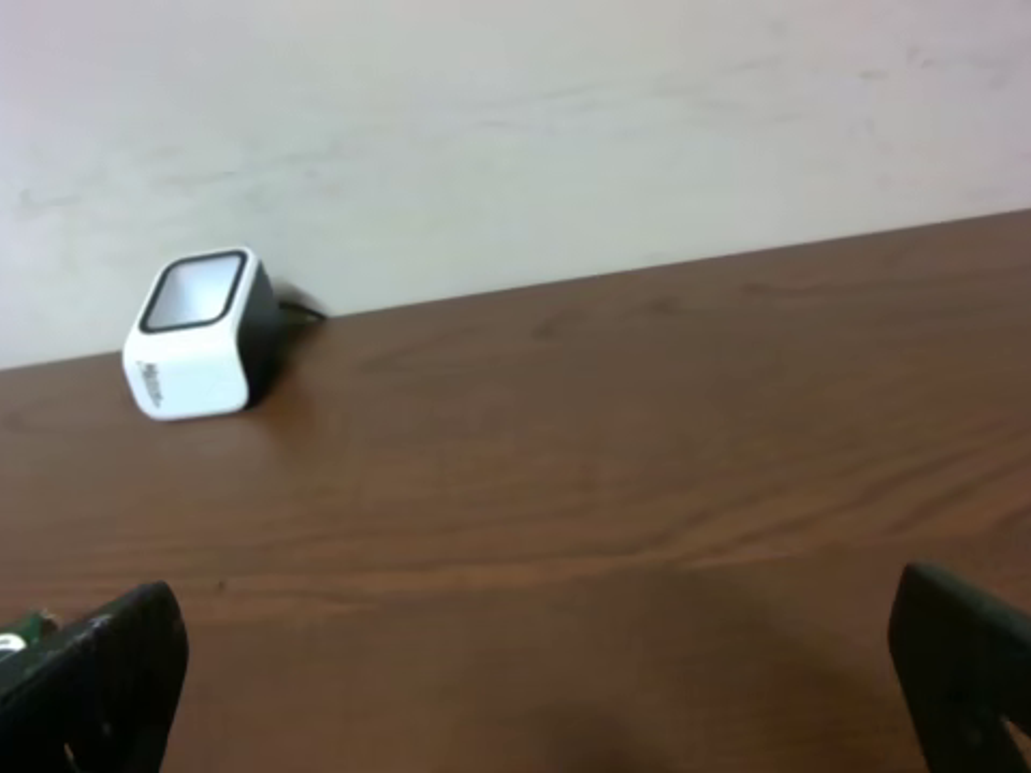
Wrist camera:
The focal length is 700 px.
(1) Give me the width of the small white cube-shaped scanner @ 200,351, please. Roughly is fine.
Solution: It measures about 12 cm.
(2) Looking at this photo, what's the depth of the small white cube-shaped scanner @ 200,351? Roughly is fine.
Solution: It's roughly 48 cm from the lens.
